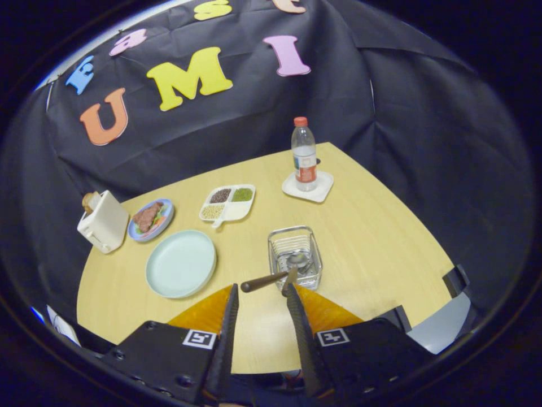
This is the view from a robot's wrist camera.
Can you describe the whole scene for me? A light wooden table holds a toaster with bread in it, a plate of food, an empty pale plate, a divided dish, a wire basket and a bottle. Behind it hangs a dark cloth decorated with big colorful letters. A gripper with two fingers reaches in from the bottom of the view.
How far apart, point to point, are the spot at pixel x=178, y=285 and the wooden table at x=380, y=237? Somewhere around 44.6 cm.
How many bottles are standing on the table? There is one bottle on the table.
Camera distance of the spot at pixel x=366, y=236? 33.6 cm, roughly.
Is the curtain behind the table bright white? No, it's black.
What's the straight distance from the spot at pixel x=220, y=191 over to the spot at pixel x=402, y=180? The distance is about 85.5 cm.
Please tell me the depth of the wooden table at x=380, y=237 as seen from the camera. Looks like 32.2 cm.
